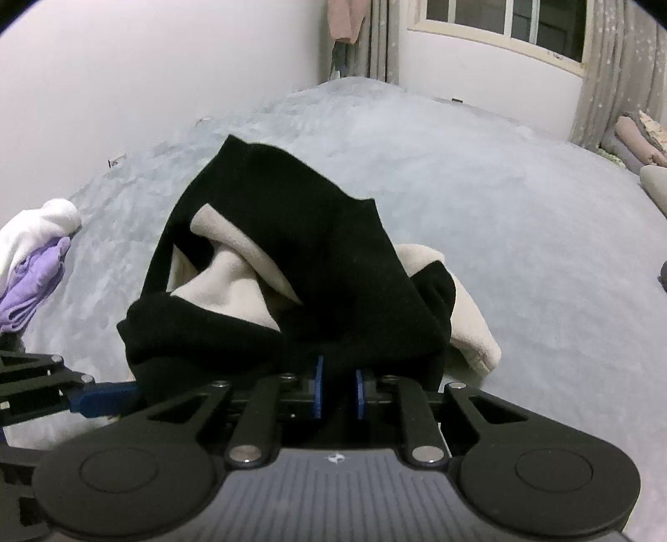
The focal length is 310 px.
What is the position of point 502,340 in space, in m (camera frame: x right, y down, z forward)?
(0.134, 0.041, 0.222)

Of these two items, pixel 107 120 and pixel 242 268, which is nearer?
pixel 242 268

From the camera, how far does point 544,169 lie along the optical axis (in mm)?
560

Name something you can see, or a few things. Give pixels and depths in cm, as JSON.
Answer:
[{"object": "black garment", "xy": [292, 250], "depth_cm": 16.8}]

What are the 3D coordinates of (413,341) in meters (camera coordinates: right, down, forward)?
(0.032, 0.021, 0.124)

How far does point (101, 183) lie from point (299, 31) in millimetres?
1937

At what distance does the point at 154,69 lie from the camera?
892 mm

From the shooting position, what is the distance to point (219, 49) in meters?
1.13

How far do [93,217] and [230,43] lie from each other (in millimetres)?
1443

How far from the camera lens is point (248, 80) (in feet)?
4.66

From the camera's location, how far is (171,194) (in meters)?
0.38

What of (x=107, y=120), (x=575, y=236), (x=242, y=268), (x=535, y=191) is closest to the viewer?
(x=242, y=268)

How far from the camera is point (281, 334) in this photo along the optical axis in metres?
0.14

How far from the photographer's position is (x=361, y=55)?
1772 millimetres

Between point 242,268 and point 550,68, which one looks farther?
point 550,68

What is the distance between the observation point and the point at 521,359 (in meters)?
0.21

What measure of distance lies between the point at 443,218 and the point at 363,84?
3.536 feet

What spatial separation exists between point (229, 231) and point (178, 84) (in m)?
1.41
